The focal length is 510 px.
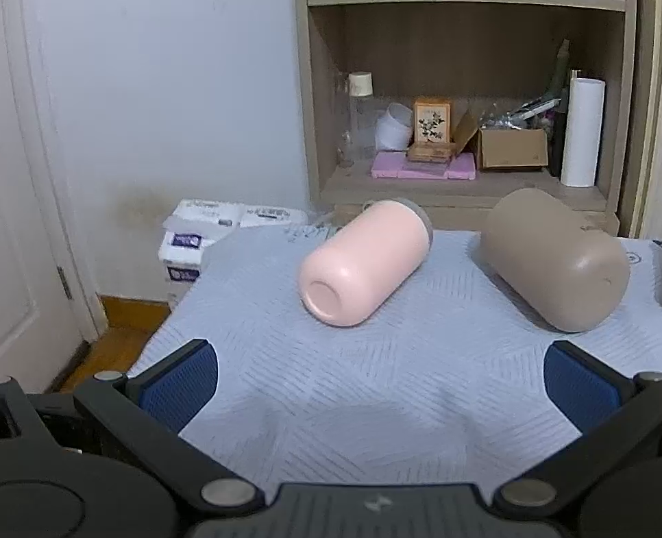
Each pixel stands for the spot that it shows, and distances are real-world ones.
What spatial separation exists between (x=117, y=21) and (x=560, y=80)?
3.279 feet

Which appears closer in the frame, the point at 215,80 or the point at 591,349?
the point at 591,349

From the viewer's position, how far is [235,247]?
18.71 inches

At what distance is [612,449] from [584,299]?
269 mm

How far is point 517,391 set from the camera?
0.289 m

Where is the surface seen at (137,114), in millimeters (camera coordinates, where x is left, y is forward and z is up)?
(487, 1165, 371)

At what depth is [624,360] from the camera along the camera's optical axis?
0.298 metres

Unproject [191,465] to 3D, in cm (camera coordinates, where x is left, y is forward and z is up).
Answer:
(2.1, 7.1, -2.9)

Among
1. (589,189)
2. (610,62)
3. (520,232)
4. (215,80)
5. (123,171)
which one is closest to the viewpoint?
(520,232)

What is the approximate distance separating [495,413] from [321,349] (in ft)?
0.398

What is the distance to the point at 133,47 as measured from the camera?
1077 millimetres

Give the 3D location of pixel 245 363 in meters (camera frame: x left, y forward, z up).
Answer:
(0.057, 0.333, -0.063)

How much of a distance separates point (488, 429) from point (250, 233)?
308 millimetres

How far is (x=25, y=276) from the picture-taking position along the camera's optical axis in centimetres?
118.4

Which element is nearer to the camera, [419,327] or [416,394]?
[416,394]

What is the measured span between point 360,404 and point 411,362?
0.049 metres

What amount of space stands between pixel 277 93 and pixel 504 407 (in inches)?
37.04

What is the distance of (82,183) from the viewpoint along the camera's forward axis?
51.00 inches

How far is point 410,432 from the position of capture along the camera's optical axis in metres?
0.272

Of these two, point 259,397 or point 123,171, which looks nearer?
point 259,397

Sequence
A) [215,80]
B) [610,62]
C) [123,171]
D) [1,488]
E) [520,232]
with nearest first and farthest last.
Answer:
[1,488] → [520,232] → [610,62] → [215,80] → [123,171]

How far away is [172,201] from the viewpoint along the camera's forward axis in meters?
1.273

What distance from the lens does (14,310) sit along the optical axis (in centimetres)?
114.9
